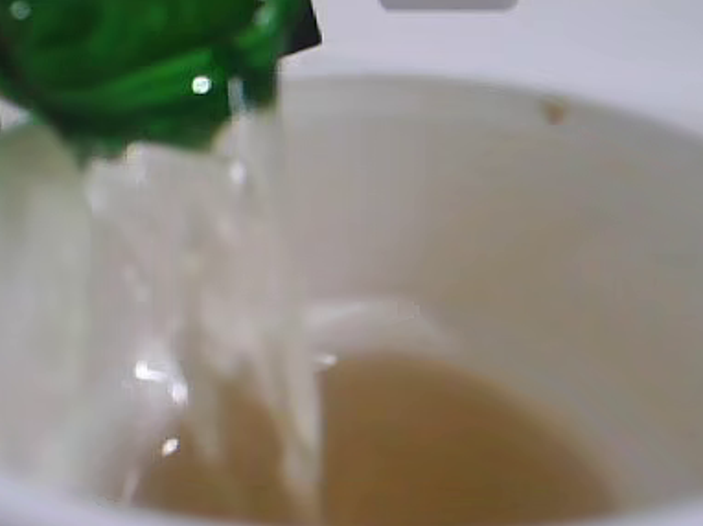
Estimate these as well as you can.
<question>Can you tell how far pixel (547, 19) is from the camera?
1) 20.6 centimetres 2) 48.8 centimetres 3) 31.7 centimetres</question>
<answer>2</answer>
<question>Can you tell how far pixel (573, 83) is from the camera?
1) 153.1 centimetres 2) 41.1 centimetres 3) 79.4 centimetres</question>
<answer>2</answer>
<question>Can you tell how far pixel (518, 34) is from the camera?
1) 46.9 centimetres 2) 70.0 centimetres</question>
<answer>1</answer>
